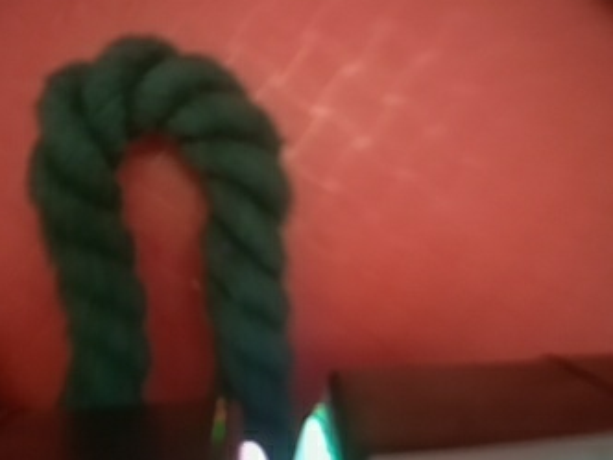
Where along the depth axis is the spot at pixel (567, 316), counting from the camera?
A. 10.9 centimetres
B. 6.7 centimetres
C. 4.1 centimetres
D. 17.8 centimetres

A.

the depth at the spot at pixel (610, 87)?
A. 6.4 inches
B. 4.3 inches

B.

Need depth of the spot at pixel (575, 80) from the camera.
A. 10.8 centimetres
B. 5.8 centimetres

A.

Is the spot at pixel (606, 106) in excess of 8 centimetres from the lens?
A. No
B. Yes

B.

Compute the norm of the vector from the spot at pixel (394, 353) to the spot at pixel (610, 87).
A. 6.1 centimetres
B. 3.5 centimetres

A.

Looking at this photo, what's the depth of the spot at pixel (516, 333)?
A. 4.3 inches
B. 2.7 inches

A.

